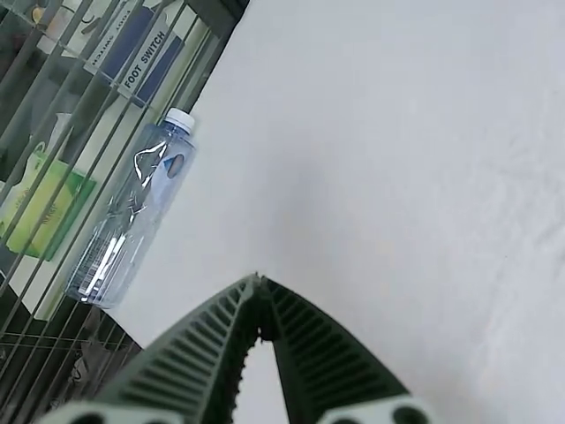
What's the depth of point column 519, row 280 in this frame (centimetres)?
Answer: 26.0 centimetres.
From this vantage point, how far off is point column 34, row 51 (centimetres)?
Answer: 42.0 centimetres.
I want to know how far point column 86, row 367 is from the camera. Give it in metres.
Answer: 1.177 metres.
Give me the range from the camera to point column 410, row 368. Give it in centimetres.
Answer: 27.5 centimetres.
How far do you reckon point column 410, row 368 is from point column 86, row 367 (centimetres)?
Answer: 117.3 centimetres.
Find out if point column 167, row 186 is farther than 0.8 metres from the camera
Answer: No.
